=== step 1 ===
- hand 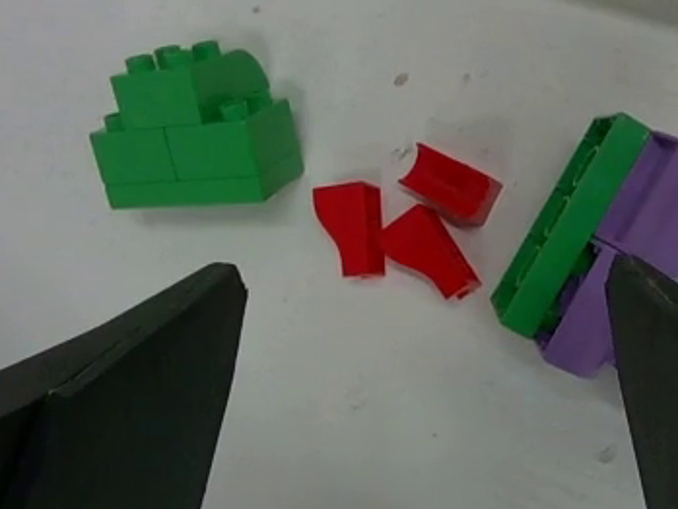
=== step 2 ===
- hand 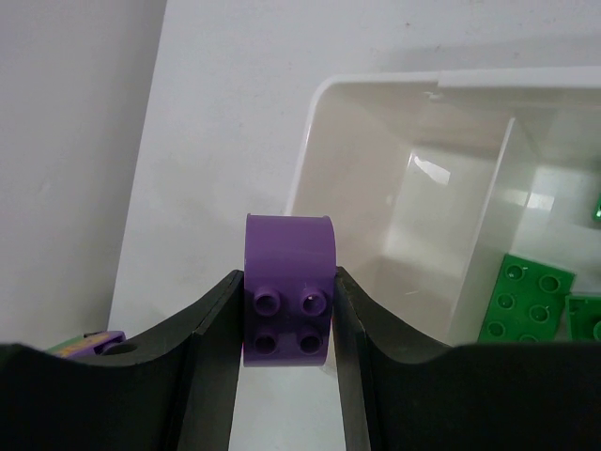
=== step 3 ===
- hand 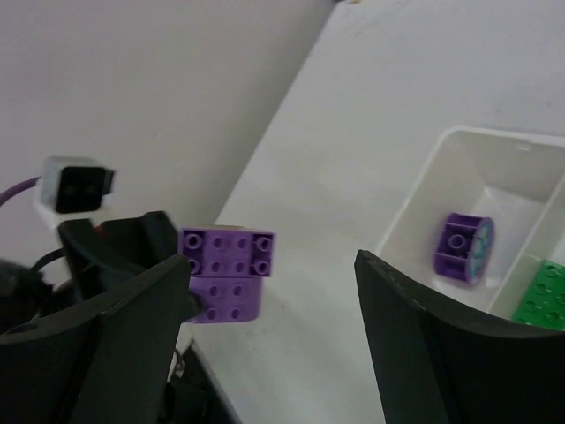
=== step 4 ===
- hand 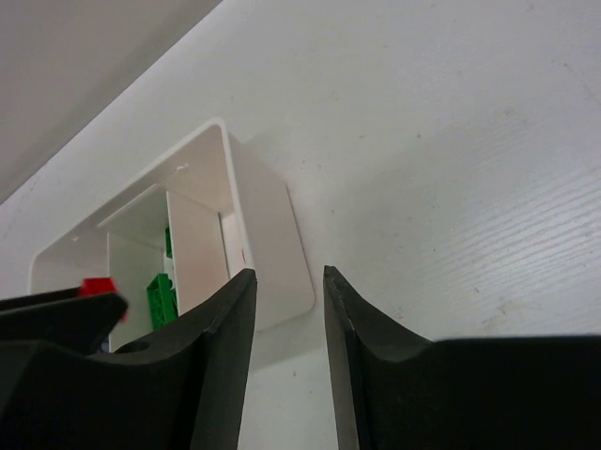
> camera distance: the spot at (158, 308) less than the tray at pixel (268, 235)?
No.
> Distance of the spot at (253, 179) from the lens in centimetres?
26.3
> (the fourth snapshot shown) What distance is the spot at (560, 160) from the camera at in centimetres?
22.4
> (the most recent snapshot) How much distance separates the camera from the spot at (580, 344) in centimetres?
3.4
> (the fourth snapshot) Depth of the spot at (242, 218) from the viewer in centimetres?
22.4
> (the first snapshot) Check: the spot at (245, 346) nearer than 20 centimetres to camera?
No.
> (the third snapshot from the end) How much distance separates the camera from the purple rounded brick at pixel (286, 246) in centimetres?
12.8
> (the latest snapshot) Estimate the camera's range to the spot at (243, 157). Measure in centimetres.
26.4
